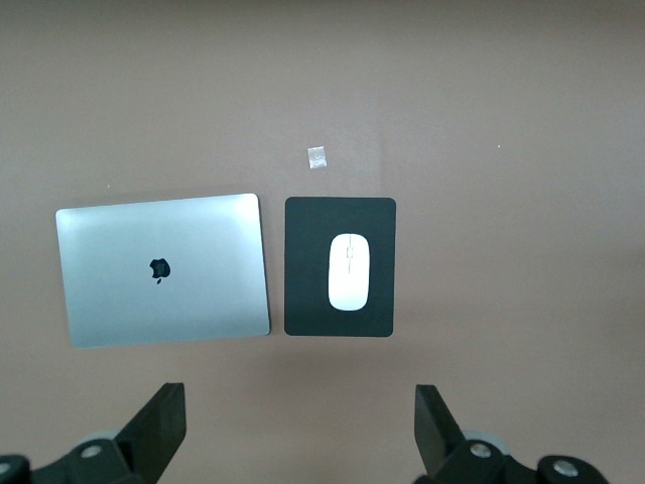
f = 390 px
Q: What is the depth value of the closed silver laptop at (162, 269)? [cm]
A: 58.0 cm.
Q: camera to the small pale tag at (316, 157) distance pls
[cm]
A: 57.2 cm.
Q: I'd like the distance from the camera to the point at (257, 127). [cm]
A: 57.1 cm.
